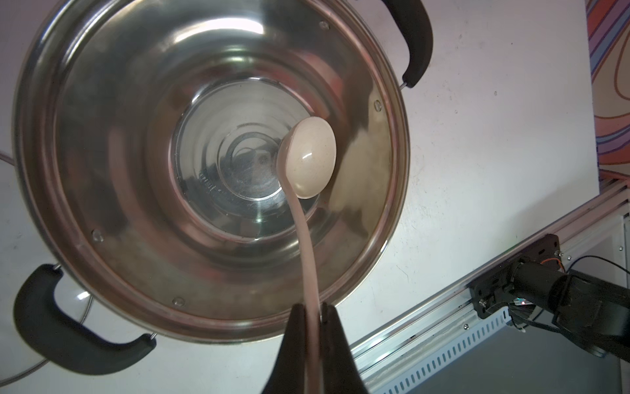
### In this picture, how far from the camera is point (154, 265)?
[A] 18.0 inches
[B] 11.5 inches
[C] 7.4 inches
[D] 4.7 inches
[C] 7.4 inches

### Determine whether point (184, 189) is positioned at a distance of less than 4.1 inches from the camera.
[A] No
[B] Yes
[A] No

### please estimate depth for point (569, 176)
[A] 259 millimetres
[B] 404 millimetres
[B] 404 millimetres

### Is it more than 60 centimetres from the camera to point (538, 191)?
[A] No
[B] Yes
[A] No

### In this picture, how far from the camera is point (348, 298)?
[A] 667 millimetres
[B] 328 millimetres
[B] 328 millimetres

